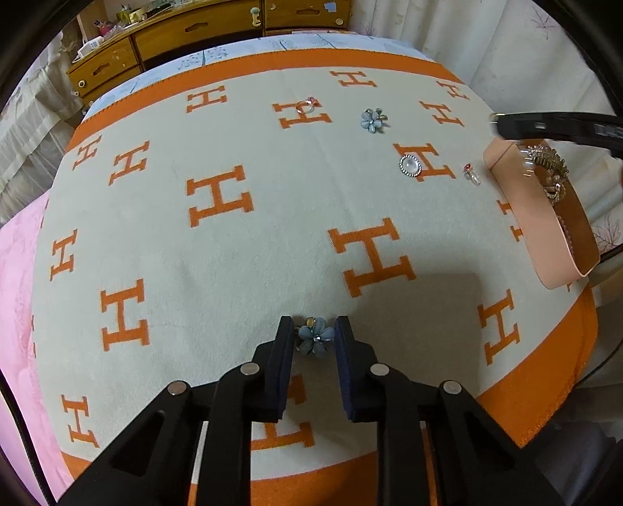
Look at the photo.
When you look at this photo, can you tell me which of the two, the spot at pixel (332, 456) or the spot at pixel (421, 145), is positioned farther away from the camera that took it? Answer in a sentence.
In terms of distance to the camera, between the spot at pixel (332, 456) and the spot at pixel (421, 145) the larger belongs to the spot at pixel (421, 145).
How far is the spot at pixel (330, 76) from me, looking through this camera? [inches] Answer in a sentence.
In this image, the depth of the spot at pixel (330, 76) is roughly 8.7 in.
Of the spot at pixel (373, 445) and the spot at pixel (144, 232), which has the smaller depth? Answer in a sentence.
Looking at the spot at pixel (373, 445) and the spot at pixel (144, 232), what sits nearer the lens is the spot at pixel (373, 445).
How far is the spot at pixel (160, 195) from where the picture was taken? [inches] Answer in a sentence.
The spot at pixel (160, 195) appears at a camera distance of 6.1 in.
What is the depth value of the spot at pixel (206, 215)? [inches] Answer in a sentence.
The photo places the spot at pixel (206, 215) at a depth of 5.9 in.
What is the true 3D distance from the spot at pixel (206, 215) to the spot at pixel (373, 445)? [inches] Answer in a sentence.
Going straight from the spot at pixel (206, 215) to the spot at pixel (373, 445) covers 7.1 in.
